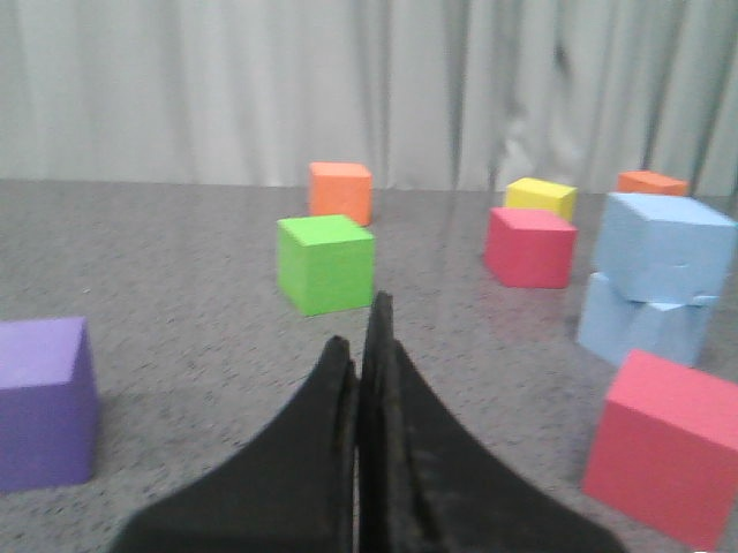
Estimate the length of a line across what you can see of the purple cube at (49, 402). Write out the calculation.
Physical size ≈ 8.1 cm
Edges: (49, 319), (49, 485)
Size in the image = 485 - 319 = 166 px
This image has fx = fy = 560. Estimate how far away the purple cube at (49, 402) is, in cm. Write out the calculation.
Distance from the camera = focal length · physical size / size in the image = 560 · 8.1 / 166 = 27.3 cm
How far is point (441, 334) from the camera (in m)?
0.435
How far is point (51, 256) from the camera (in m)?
0.507
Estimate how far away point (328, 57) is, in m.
0.732
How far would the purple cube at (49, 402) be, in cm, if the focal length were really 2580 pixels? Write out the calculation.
Distance from the camera = focal length · physical size / size in the image = 2580 · 8.1 / 166 = 125.9 cm
